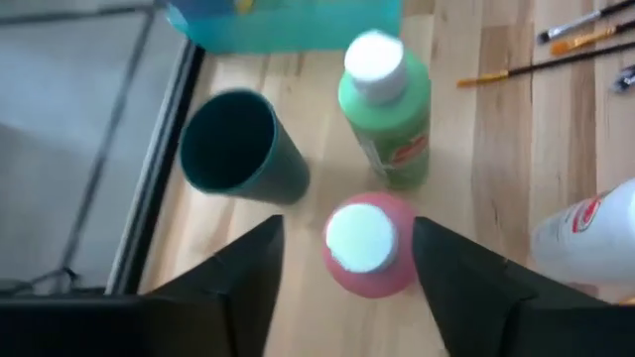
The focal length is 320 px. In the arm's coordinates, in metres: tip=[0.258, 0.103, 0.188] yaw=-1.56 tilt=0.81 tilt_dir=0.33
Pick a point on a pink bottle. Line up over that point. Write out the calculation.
Pink bottle: at (367, 246)
Going straight down, the gripper lands at: (360, 248)
Offset right in the picture ≈ 0.003 m
Offset up in the picture ≈ 0.000 m
Picture right, in the arm's axes = (cos(yaw), sin(yaw)) = (cos(-1.56), sin(-1.56)) = (0.011, -1.000)
Picture up, in the arm's axes = (-sin(yaw), cos(yaw)) = (1.000, 0.011)
Move = offset right · picture right + offset up · picture up = 0.003 · (0.011, -1.000) + 0.000 · (1.000, 0.011) = (0.000, -0.003) m
New position = tip + move = (0.258, 0.103) + (0.000, -0.003) = (0.258, 0.100) m
Distance to move = √(0.000² + (-0.003)²) = 0.003 m
Lined up to begin with (within 0.02 m)? 0.003 < 0.02, so yes
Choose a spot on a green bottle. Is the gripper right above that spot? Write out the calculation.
Green bottle: at (384, 83)
Going straight down, the gripper lands at: (360, 248)
Offset right in the picture ≈ 0.016 m
Offset up in the picture ≈ 0.074 m
Picture right, in the arm's axes = (cos(yaw), sin(yaw)) = (cos(-1.56), sin(-1.56)) = (0.011, -1.000)
Picture up, in the arm's axes = (-sin(yaw), cos(yaw)) = (1.000, 0.011)
Move = offset right · picture right + offset up · picture up = 0.016 · (0.011, -1.000) + 0.074 · (1.000, 0.011) = (0.074, -0.015) m
New position = tip + move = (0.258, 0.103) + (0.074, -0.015) = (0.332, 0.088) m
Distance to move = √(0.074² + (-0.015)²) = 0.076 m
Lined up (within 0.02 m)? 0.076 ≥ 0.02, so no
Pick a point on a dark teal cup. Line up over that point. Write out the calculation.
Dark teal cup: at (243, 162)
Going straight down, the gripper lands at: (360, 248)
Offset right in the picture ≈ -0.128 m
Offset up in the picture ≈ 0.109 m
Picture right, in the arm's axes = (cos(yaw), sin(yaw)) = (cos(-1.56), sin(-1.56)) = (0.011, -1.000)
Picture up, in the arm's axes = (-sin(yaw), cos(yaw)) = (1.000, 0.011)
Move = offset right · picture right + offset up · picture up = -0.128 · (0.011, -1.000) + 0.109 · (1.000, 0.011) = (0.108, 0.129) m
New position = tip + move = (0.258, 0.103) + (0.108, 0.129) = (0.366, 0.232) m
Distance to move = √(0.108² + 0.129²) = 0.168 m
Lined up to begin with (within 0.02 m)? 0.168 ≥ 0.02, so no
